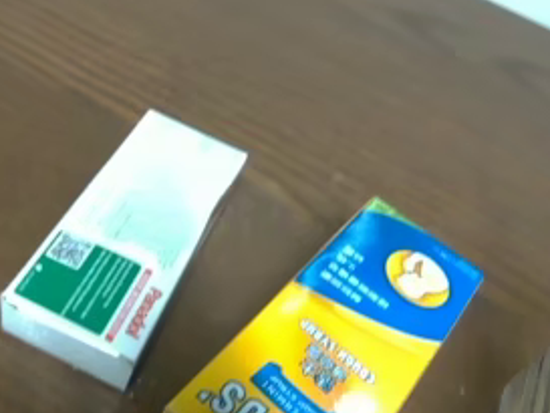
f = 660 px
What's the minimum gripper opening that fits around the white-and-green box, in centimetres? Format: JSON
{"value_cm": 5.0}
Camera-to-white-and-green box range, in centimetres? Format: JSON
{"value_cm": 23.1}
